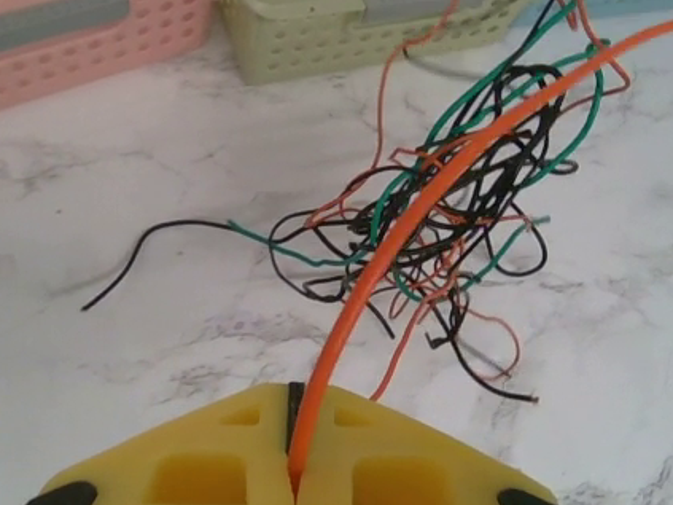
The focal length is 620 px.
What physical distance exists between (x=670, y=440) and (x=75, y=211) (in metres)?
0.372

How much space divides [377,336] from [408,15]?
0.187 meters

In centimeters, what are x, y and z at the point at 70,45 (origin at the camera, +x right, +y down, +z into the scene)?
(-14.4, -11.2, 32.1)

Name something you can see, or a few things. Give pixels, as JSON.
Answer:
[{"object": "orange cable", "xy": [454, 166]}]

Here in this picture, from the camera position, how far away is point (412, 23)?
1.258 ft

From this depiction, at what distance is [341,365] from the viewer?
351 mm

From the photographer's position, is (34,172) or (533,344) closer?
(34,172)

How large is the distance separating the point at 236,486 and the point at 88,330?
0.926 feet

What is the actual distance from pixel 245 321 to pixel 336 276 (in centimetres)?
6.0

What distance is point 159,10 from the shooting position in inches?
13.11

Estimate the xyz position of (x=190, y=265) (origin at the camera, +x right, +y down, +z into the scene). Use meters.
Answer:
(-0.084, 0.007, 0.351)

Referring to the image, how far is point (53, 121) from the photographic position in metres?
0.362

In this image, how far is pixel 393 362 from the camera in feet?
1.165

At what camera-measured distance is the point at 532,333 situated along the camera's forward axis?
38.4 cm

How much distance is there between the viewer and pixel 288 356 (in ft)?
1.136

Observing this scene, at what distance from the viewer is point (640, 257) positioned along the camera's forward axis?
42.2cm

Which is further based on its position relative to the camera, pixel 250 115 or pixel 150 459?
pixel 250 115

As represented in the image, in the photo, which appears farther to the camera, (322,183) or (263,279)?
(322,183)
